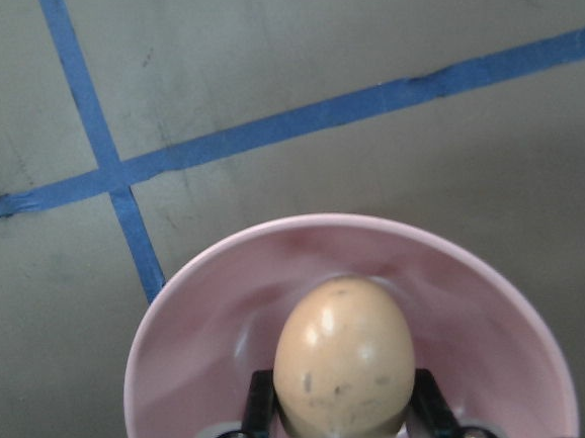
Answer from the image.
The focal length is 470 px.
Give the 3D distance separating the point at <336, 125> and the egg @ <344, 365>. Reply in plain English.

I'd say 87 mm.

The point at <310, 77> or the egg @ <344, 365>, farther from camera? Reply in plain English.

I'd go with the point at <310, 77>.

I'd like the distance from the camera to the point at <174, 60>. Reply in plain English.

The camera is 180 mm from the point at <174, 60>.

From where this photo was taken, how far away is the point at <159, 116>? Reply in plain English.

I'd estimate 185 mm.

Need depth of the point at <246, 130> from the camera. Reply in plain English.

Looks like 180 mm.

Order the point at <370, 382> and the point at <336, 125> by distance to the camera: which is closest? Reply in plain English.

The closer one is the point at <370, 382>.

